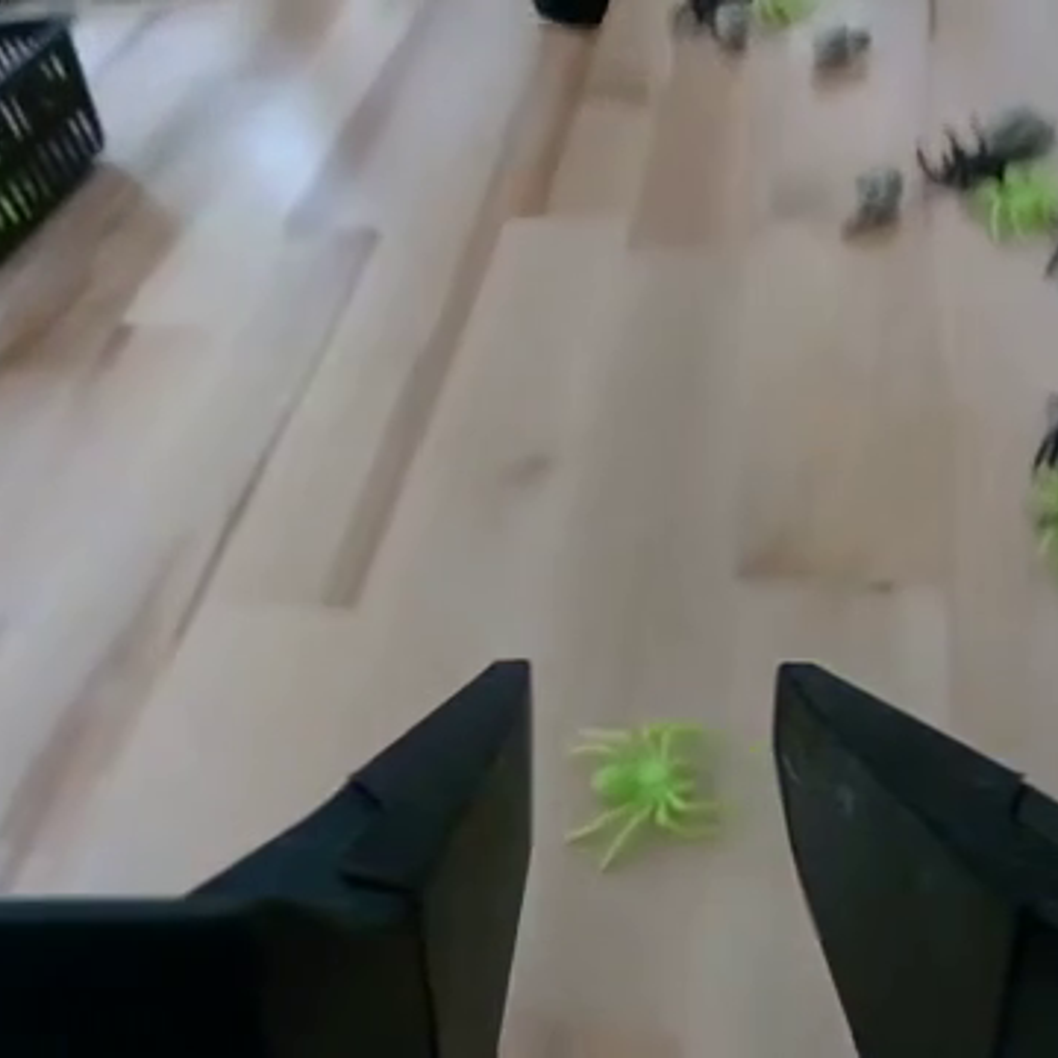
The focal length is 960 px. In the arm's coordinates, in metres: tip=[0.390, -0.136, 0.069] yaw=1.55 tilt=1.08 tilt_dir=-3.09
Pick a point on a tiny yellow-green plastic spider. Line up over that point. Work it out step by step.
Tiny yellow-green plastic spider: at (639, 786)
Spot straight below the gripper: (694, 926)
Gap right in the image ~ -0.009 m
Gap up in the image ~ 0.026 m
Image right, in the arm's axes = (cos(yaw), sin(yaw)) = (cos(1.55), sin(1.55)) = (0.021, 1.000)
Image up, in the arm's axes = (-sin(yaw), cos(yaw)) = (-1.000, 0.021)
Move = gap right * image right + gap up * image up = -0.009 * (0.021, 1.000) + 0.026 * (-1.000, 0.021) = (-0.026, -0.008) m
New position = tip + move = (0.390, -0.136) + (-0.026, -0.008) = (0.364, -0.144) m
Length of the move = sqrt((-0.026)**2 + (-0.008)**2) = 0.027 m
Lined up already (within 0.02 m)? 0.027 >= 0.02, so no
